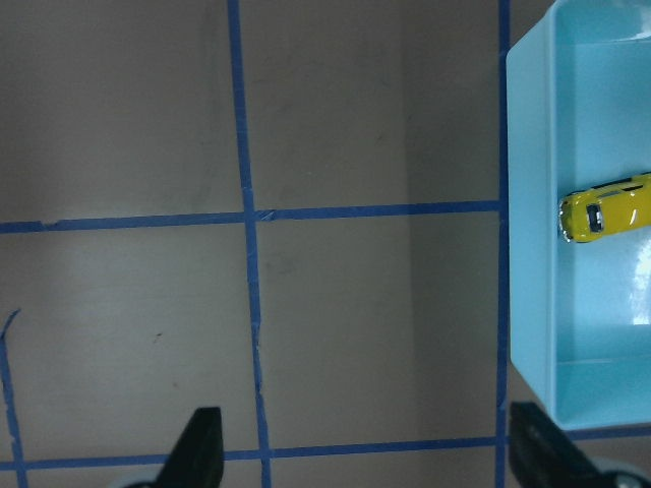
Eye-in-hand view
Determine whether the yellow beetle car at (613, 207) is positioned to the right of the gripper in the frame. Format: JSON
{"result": true}
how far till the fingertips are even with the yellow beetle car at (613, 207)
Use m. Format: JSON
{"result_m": 0.258}
